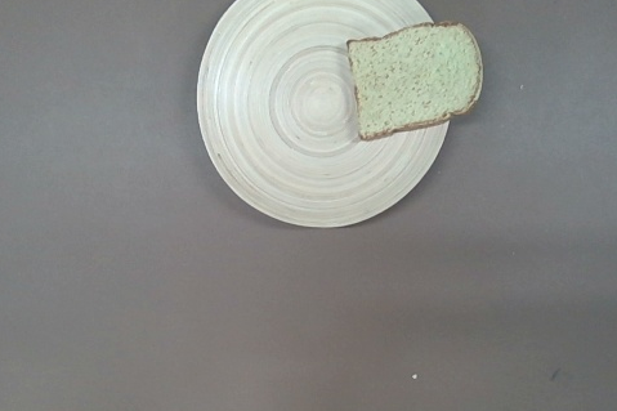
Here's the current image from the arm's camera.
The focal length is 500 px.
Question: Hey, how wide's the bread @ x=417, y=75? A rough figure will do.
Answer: Approx. 0.14 m

